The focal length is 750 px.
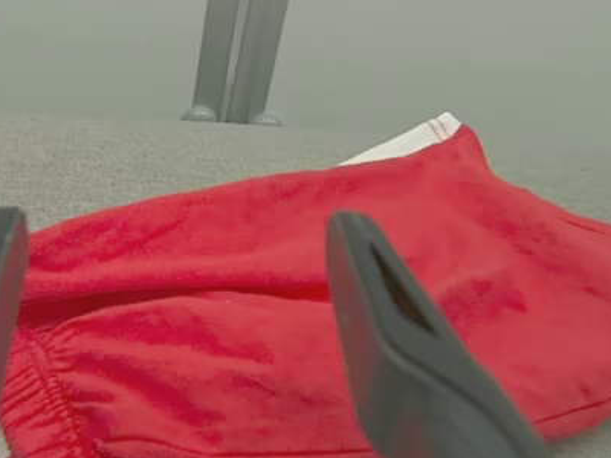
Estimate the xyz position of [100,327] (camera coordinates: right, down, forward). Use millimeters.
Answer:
(-60, 29, 215)

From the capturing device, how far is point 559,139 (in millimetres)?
918

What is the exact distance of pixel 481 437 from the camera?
7.7 cm

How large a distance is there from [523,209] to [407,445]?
290 millimetres

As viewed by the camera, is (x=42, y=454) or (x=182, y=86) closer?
(x=42, y=454)

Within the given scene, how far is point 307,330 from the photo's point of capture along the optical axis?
0.722 ft

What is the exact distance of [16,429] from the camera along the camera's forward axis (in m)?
0.183

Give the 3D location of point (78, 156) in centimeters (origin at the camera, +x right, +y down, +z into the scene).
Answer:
(-11.9, -3.9, 38.0)

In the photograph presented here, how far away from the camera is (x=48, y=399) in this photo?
0.190 m

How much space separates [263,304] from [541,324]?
0.123 meters

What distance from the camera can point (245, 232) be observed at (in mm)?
293

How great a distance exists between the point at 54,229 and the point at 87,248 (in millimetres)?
13

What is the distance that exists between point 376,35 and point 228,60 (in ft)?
0.500

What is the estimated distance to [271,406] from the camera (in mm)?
202

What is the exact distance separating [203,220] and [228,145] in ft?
0.511

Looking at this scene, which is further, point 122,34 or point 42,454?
point 122,34

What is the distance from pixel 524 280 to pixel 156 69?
0.509 m

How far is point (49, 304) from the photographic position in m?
0.231

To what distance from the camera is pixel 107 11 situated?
0.690 metres

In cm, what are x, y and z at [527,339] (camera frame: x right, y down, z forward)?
(7.8, 3.9, 29.1)
